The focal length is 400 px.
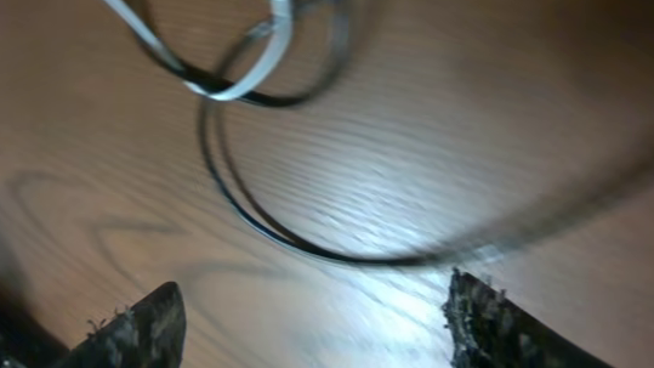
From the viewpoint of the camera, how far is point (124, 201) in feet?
0.911

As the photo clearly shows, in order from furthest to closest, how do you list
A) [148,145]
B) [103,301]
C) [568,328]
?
[103,301] → [148,145] → [568,328]

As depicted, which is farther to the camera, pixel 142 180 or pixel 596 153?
pixel 142 180

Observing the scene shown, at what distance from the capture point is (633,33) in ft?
0.451

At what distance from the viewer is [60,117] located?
28.4 centimetres

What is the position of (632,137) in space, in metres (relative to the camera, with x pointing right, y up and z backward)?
(0.109, 0.017, -0.145)

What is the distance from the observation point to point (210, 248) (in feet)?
0.827

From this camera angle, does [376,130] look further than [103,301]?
No

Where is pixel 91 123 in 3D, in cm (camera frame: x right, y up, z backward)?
(-16.8, 4.3, -27.0)

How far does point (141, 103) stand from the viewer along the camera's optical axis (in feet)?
0.800

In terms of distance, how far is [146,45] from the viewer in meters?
0.229

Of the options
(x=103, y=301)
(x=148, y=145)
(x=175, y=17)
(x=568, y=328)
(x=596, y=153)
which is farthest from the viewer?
(x=103, y=301)

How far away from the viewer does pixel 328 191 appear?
8.04 inches

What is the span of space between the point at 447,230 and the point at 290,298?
0.103m

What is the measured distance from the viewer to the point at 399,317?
0.678 feet

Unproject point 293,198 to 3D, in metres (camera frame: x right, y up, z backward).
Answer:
(-0.019, -0.008, -0.214)

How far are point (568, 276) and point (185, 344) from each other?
0.254m

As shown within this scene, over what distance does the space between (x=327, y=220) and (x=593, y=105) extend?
0.409 ft

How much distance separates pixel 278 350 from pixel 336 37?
190 mm

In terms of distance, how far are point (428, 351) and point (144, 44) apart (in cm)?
23.5

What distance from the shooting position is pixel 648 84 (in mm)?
140

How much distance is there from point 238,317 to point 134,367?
199 mm

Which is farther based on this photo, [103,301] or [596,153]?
[103,301]
